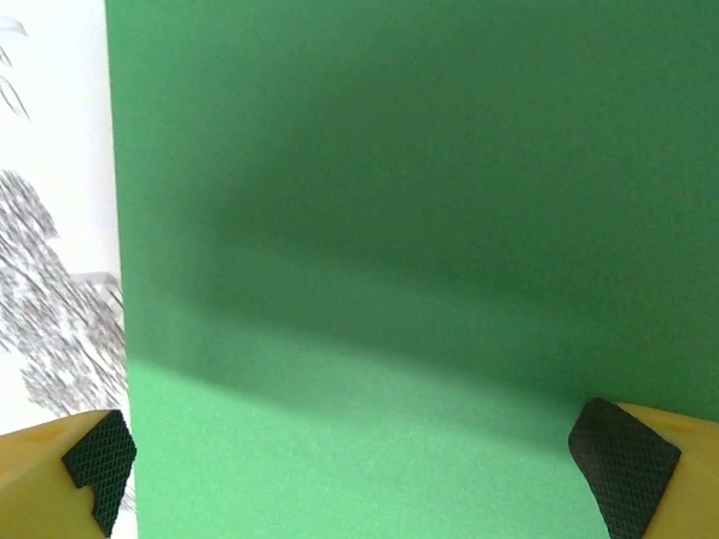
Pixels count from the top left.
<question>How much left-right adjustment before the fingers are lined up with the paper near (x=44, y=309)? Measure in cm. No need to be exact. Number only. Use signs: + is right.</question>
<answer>-8</answer>
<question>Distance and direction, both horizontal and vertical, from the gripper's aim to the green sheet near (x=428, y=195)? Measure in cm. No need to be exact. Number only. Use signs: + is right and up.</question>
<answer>(1, 4)</answer>
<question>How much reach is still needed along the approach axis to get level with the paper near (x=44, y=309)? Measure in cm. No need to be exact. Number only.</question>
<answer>3</answer>
